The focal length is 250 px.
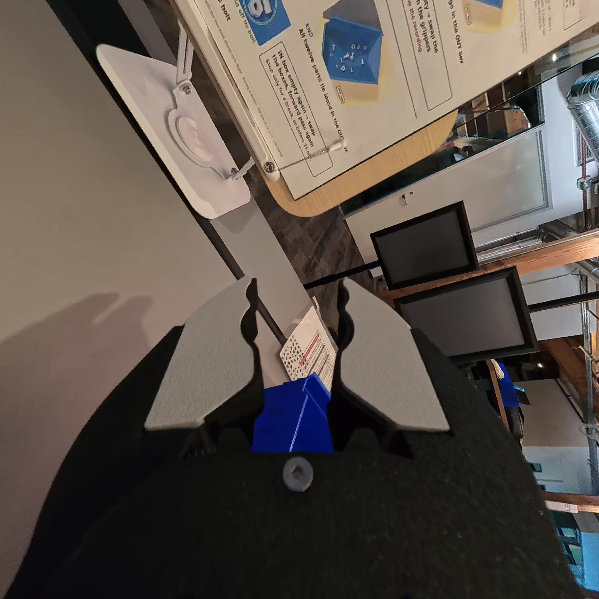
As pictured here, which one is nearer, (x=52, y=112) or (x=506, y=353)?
(x=52, y=112)

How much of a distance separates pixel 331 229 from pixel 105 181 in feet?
10.350

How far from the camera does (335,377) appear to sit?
7.5 cm

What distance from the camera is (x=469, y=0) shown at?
0.825ft

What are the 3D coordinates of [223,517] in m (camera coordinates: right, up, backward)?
(-0.013, -0.037, -0.043)

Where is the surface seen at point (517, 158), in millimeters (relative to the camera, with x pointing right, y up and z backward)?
(2608, 1688, -3011)

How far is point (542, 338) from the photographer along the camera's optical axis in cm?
465.9

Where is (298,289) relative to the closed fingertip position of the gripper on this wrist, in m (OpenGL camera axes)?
(-0.002, 0.013, -0.421)

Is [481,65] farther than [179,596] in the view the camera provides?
Yes

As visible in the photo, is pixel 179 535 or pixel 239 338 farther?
pixel 239 338

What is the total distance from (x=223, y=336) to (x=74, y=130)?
1.043ft

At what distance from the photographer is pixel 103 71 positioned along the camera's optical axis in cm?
29.7

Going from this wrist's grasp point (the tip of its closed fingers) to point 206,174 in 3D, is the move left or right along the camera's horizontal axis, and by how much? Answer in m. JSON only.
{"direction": "left", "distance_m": 0.147}

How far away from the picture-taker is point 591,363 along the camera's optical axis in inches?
169.63

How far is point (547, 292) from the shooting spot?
13.904ft

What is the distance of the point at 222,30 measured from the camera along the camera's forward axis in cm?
24.6

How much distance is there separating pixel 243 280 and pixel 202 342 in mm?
43

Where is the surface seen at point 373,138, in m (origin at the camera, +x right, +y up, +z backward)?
(0.087, 0.190, -0.295)

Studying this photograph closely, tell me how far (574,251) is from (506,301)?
2449 millimetres

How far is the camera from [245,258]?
1.423ft

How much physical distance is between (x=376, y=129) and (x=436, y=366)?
30.9cm

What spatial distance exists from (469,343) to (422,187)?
133.74 inches

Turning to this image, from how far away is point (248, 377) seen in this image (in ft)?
0.238

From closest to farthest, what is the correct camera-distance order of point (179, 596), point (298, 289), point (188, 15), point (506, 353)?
1. point (179, 596)
2. point (188, 15)
3. point (298, 289)
4. point (506, 353)

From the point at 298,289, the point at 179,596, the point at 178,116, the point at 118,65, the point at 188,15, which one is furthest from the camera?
the point at 298,289

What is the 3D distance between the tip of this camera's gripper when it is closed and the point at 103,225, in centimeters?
23.5

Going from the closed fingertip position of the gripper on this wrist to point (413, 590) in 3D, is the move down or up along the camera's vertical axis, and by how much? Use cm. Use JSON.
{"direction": "down", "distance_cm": 5.2}
